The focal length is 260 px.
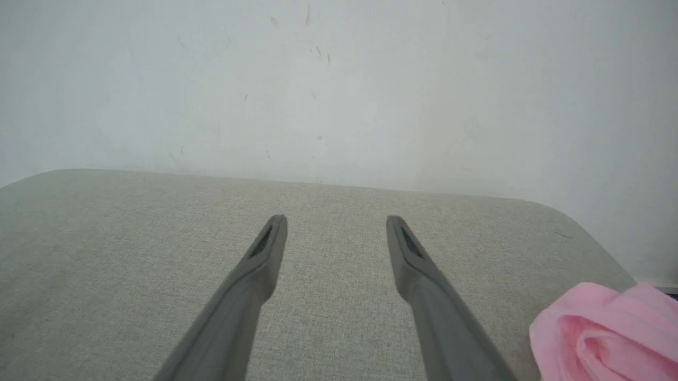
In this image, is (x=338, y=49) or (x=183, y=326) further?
(x=338, y=49)

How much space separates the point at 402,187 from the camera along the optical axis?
587 mm

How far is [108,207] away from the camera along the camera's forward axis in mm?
374

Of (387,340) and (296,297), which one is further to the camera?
(296,297)

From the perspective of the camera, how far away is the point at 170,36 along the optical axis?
1.641 feet

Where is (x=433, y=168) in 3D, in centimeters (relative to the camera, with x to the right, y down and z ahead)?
(20.4, -4.4, 55.1)

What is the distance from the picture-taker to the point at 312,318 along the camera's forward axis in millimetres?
223

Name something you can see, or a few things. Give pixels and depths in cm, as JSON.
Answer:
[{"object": "crumpled garment", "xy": [603, 334], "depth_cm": 14.8}]

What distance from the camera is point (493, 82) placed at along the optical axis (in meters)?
0.449

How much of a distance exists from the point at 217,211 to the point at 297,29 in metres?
0.340

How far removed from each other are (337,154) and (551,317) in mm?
449

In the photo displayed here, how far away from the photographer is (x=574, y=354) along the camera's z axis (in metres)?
0.157

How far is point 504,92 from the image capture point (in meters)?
0.454

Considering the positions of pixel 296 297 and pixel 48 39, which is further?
pixel 48 39

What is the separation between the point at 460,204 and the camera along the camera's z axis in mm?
405

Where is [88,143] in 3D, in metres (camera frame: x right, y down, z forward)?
(-0.670, -0.124, 0.683)

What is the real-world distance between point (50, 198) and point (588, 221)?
3.405 feet

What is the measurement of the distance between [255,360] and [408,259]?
0.176m
